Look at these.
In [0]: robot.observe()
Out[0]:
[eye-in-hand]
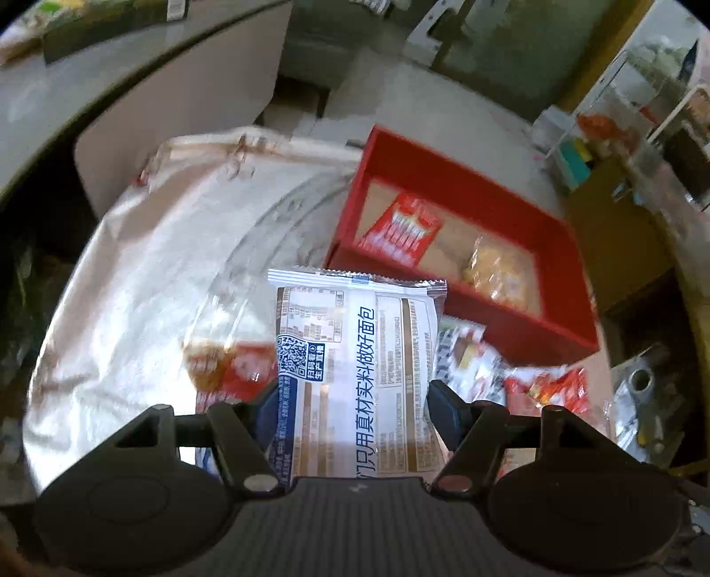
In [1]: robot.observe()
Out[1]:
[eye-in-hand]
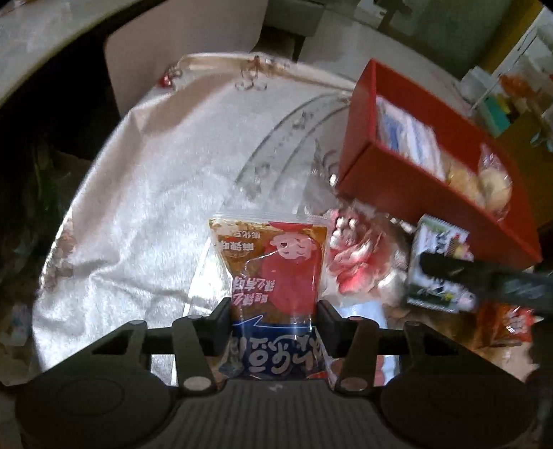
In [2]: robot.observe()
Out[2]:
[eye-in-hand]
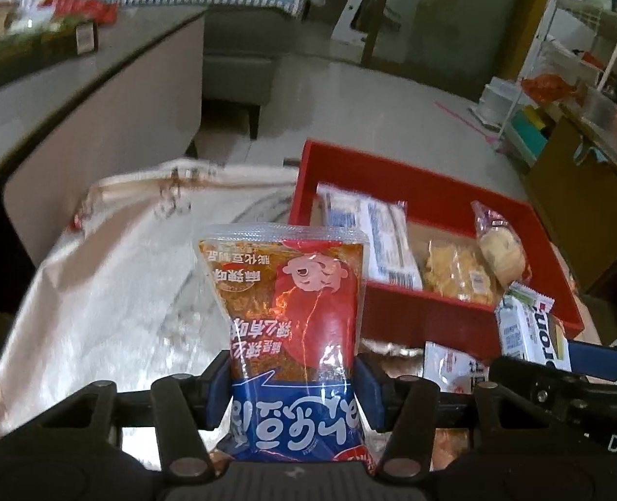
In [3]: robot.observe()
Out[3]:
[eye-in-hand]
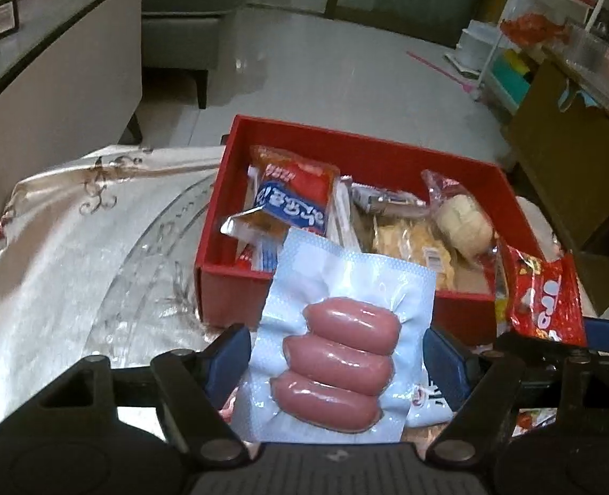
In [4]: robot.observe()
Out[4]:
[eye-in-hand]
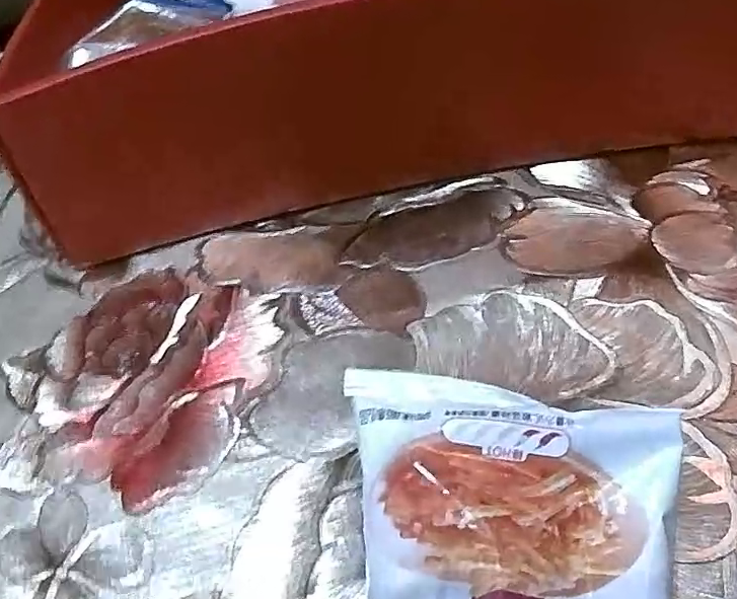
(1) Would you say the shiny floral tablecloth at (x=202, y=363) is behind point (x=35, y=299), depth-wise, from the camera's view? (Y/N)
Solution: N
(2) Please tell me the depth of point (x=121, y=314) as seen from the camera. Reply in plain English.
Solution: 0.220 m.
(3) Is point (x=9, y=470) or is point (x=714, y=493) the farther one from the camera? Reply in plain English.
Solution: Point (x=9, y=470) is deeper.
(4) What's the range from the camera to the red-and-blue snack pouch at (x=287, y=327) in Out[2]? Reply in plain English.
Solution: Its depth is about 0.140 m.
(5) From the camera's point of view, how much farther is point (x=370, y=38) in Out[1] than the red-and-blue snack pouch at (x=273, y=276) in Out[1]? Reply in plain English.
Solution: Just about 1.042 m.
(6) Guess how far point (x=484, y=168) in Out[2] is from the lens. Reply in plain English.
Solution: Maybe 1.168 m.
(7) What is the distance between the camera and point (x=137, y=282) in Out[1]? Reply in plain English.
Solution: Maybe 0.169 m.
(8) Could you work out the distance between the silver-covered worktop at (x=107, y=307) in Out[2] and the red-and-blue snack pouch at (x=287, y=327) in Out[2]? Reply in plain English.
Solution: Just about 0.196 m.
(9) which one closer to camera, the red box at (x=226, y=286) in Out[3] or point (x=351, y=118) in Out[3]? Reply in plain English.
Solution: Going with the red box at (x=226, y=286) in Out[3].
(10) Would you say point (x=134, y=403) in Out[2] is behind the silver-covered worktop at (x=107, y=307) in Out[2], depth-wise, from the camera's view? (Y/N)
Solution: N
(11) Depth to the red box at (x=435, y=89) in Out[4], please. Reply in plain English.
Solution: Depth: 0.209 m.
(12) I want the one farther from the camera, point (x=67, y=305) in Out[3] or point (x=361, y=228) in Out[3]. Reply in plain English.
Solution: Point (x=361, y=228) in Out[3] lies farther out.
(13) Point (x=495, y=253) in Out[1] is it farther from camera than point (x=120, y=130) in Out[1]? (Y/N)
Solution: Y
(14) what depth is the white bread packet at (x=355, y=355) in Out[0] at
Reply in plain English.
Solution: 0.143 m, roughly.
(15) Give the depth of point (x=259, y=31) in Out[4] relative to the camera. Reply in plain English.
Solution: Close to 0.189 m.
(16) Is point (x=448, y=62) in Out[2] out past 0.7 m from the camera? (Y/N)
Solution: Y
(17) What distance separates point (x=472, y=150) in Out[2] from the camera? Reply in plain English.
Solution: Looks like 1.255 m.
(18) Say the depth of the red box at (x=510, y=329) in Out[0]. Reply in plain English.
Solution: Around 0.263 m.
